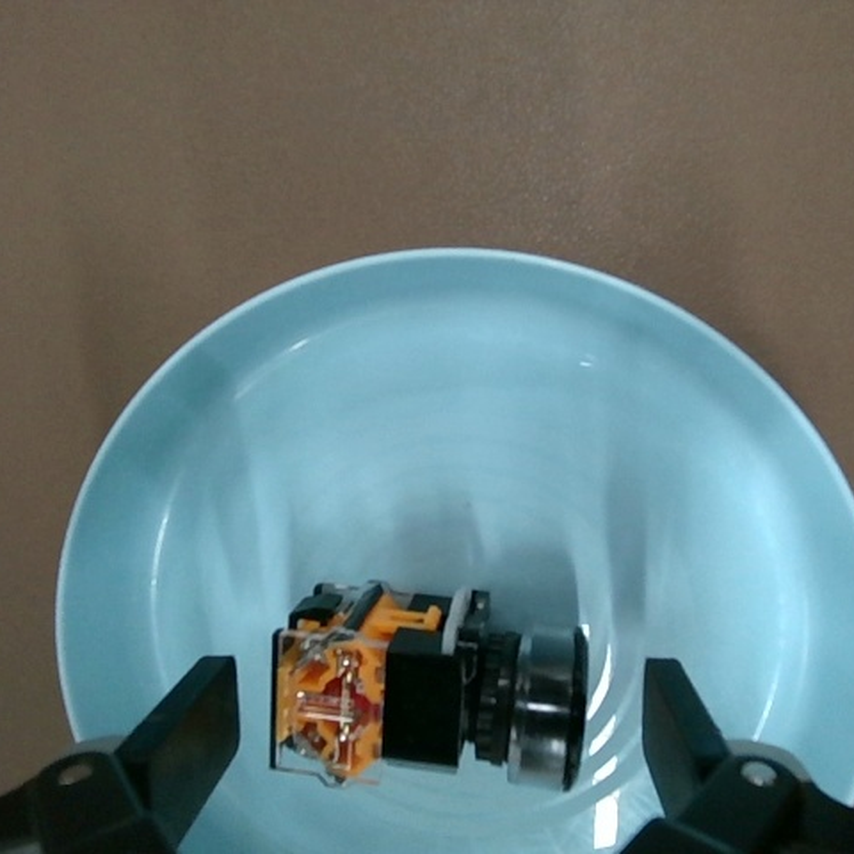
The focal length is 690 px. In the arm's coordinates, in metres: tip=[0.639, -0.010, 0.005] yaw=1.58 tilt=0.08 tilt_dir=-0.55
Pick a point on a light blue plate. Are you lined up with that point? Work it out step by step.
Light blue plate: pixel (443, 392)
Where the gripper would land: (440, 695)
Offset right in the picture ≈ 0.002 m
Offset up in the picture ≈ 0.072 m
Picture right, in the arm's axes = (cos(yaw), sin(yaw)) = (cos(1.58), sin(1.58)) = (-0.009, 1.000)
Picture up, in the arm's axes = (-sin(yaw), cos(yaw)) = (-1.000, -0.009)
Move = offset right × picture right + offset up × picture up = 0.002 × (-0.009, 1.000) + 0.072 × (-1.000, -0.009) = (-0.072, 0.001) m
Goal = tip + move = (0.639, -0.010) + (-0.072, 0.001) = (0.567, -0.009) m
Distance to move = √((-0.072)² + 0.001²) = 0.072 m
Lined up (within 0.02 m)? 0.072 ≥ 0.02, so no
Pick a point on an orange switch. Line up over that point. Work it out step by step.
Orange switch: pixel (426, 698)
Where the gripper would land: (440, 695)
Offset right in the picture ≈ -0.001 m
Offset up in the picture ≈ 0.010 m
Picture right, in the arm's axes = (cos(yaw), sin(yaw)) = (cos(1.58), sin(1.58)) = (-0.009, 1.000)
Picture up, in the arm's axes = (-sin(yaw), cos(yaw)) = (-1.000, -0.009)
Move = offset right × picture right + offset up × picture up = -0.001 × (-0.009, 1.000) + 0.010 × (-1.000, -0.009) = (-0.010, -0.001) m
Goal = tip + move = (0.639, -0.010) + (-0.010, -0.001) = (0.629, -0.011) m
Distance to move = √((-0.010)² + (-0.001)²) = 0.010 m
Already lined up (within 0.02 m)? 0.010 < 0.02, so yes
